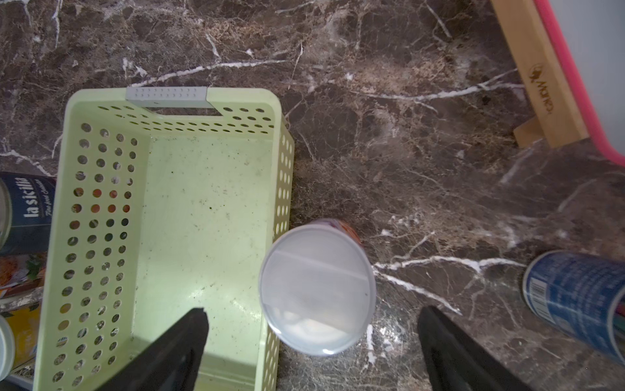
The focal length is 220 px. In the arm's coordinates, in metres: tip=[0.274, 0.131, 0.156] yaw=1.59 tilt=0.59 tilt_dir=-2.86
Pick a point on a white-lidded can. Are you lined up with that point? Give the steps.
White-lidded can: pixel (318, 288)
Going straight down, the gripper lands at: (318, 300)
Error right in the picture ≈ 0.000 m
Error up in the picture ≈ 0.006 m
Picture right, in the arm's axes = (cos(yaw), sin(yaw)) = (cos(1.59), sin(1.59)) = (-0.019, 1.000)
Picture up, in the arm's axes = (-sin(yaw), cos(yaw)) = (-1.000, -0.019)
Move = error right × picture right + error up × picture up = 0.000 × (-0.019, 1.000) + 0.006 × (-1.000, -0.019) = (-0.006, 0.000) m
New position = tip + move = (0.274, 0.131) + (-0.006, 0.000) = (0.268, 0.131) m
Length of the move = √((-0.006)² + 0.000²) = 0.006 m
Lined up (within 0.02 m)? 0.006 < 0.02, so yes
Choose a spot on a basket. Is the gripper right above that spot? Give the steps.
Basket: pixel (102, 236)
Going straight down, the gripper lands at: (318, 300)
Error right in the picture ≈ -0.237 m
Error up in the picture ≈ 0.023 m
Picture right, in the arm's axes = (cos(yaw), sin(yaw)) = (cos(1.59), sin(1.59)) = (-0.019, 1.000)
Picture up, in the arm's axes = (-sin(yaw), cos(yaw)) = (-1.000, -0.019)
Move = error right × picture right + error up × picture up = -0.237 × (-0.019, 1.000) + 0.023 × (-1.000, -0.019) = (-0.018, -0.237) m
New position = tip + move = (0.274, 0.131) + (-0.018, -0.237) = (0.256, -0.106) m
Length of the move = √((-0.018)² + (-0.237)²) = 0.238 m
Lined up (within 0.02 m)? 0.238 ≥ 0.02, so no
